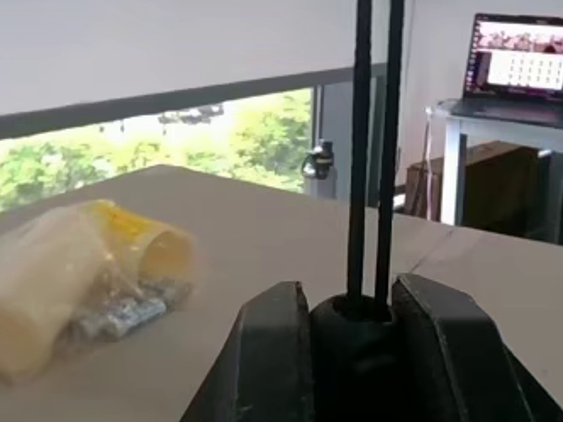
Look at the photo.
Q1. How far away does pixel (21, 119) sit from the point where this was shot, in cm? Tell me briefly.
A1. The z-distance from the camera to pixel (21, 119) is 79.5 cm.

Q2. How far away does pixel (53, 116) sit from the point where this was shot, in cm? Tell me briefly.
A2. The z-distance from the camera to pixel (53, 116) is 82.7 cm.

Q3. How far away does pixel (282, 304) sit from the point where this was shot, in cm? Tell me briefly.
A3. The z-distance from the camera to pixel (282, 304) is 8.6 cm.

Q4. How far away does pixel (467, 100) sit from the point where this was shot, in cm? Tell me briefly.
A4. The z-distance from the camera to pixel (467, 100) is 149.4 cm.

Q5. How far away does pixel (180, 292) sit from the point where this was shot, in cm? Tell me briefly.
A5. The z-distance from the camera to pixel (180, 292) is 46.4 cm.

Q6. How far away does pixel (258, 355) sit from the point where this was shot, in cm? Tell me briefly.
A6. The z-distance from the camera to pixel (258, 355) is 7.3 cm.

